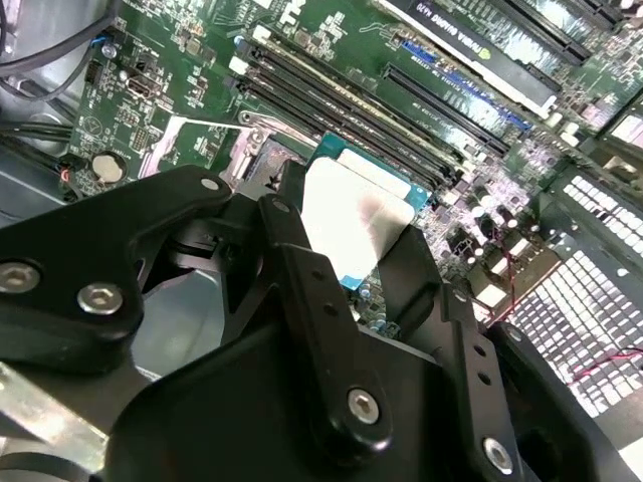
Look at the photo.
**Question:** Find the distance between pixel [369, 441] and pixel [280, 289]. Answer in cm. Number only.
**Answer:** 3.7

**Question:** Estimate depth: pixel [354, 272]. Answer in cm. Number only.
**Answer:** 16.7

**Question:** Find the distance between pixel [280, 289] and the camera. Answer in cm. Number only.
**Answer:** 8.6

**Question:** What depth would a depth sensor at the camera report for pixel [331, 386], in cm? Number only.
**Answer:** 6.4

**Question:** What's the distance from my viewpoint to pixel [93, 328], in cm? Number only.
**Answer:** 5.9

